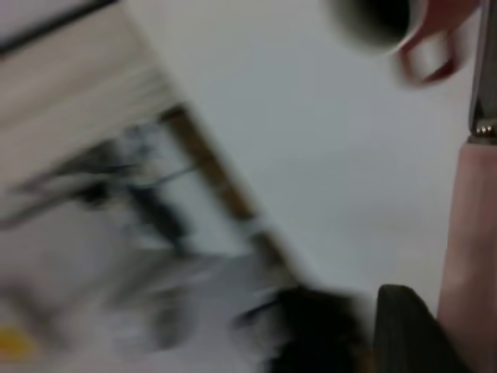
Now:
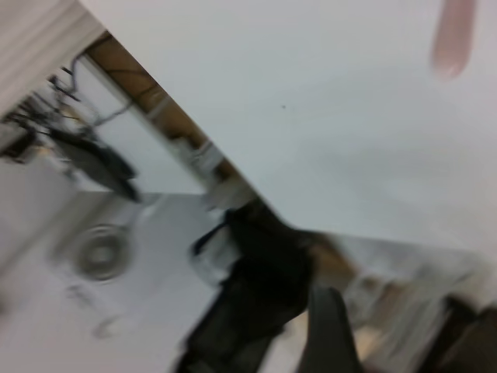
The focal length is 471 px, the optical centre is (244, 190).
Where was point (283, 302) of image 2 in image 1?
out of view
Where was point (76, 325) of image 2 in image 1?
out of view
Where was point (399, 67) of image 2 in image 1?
[378, 140]
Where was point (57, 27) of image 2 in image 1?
[141, 92]
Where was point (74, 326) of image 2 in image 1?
out of view
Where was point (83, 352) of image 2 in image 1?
out of view
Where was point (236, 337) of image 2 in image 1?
out of view
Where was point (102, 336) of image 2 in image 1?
out of view
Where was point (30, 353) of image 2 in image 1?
out of view
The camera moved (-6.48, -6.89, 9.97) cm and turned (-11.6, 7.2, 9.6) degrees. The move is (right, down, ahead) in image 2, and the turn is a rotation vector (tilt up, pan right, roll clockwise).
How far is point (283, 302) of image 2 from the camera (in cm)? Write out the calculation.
Same point in image 1: out of view, so can't triangulate
Depth by eye ≈ 192.3 cm
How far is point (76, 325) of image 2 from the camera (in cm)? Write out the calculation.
Same point in image 1: out of view, so can't triangulate
Depth by eye ≈ 280.9 cm
